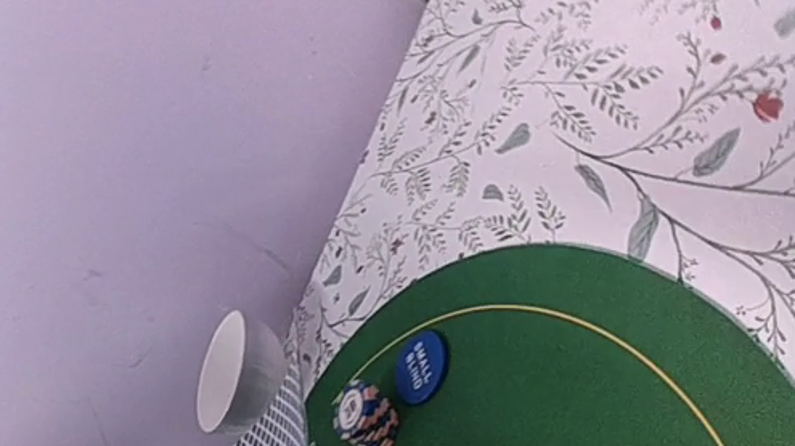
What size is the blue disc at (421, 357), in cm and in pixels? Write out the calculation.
Physical size: about 4.6 cm
Opposite edges: (421, 332), (421, 403)
Apparent size = 403 - 332 = 71 px
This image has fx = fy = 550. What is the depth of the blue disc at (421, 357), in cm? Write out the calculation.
Distance from the camera = focal length * physical size / apparent size = 550 * 4.6 / 71 = 35.6 cm
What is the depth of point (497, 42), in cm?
38.2
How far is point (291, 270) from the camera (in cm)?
61.4
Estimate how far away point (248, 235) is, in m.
0.588
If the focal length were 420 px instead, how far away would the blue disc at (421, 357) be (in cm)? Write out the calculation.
Distance from the camera = focal length * physical size / apparent size = 420 * 4.6 / 71 = 27.2 cm
